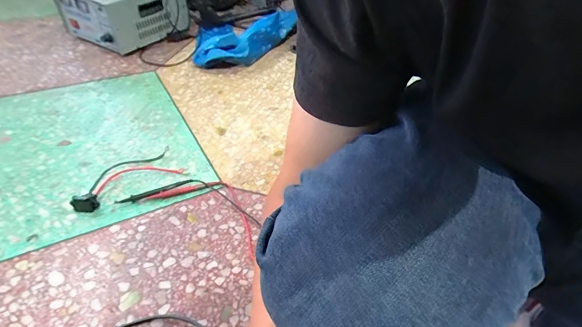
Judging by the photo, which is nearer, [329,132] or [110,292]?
[329,132]

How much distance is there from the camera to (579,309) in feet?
0.926

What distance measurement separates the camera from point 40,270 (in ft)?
1.799

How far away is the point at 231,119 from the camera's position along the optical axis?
0.862 meters

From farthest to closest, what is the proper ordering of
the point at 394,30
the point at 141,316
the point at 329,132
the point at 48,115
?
the point at 48,115 → the point at 141,316 → the point at 329,132 → the point at 394,30

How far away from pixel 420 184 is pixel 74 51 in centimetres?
126.5

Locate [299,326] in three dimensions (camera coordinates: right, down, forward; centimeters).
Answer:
(0.4, 7.8, 16.3)

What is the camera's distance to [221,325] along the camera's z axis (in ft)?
1.586

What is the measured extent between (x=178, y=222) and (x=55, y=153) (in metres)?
0.339

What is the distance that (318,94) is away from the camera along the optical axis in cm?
26.9

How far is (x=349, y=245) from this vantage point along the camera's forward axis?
0.498ft

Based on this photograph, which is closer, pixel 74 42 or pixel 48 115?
pixel 48 115

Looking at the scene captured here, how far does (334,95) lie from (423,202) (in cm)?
12.2

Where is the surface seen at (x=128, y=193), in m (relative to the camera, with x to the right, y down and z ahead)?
(-0.299, 0.058, 0.666)

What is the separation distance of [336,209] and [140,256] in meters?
0.501

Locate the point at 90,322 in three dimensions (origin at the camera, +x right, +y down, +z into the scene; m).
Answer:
(-0.273, 0.219, 0.488)

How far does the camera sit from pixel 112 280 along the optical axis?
0.538m

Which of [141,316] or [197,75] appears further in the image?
[197,75]

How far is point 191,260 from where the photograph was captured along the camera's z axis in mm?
562

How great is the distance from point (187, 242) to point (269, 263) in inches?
17.63

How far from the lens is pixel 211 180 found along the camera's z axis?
2.281 ft

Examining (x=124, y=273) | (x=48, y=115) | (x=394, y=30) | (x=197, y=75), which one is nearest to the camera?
(x=394, y=30)

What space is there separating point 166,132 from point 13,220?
318 mm
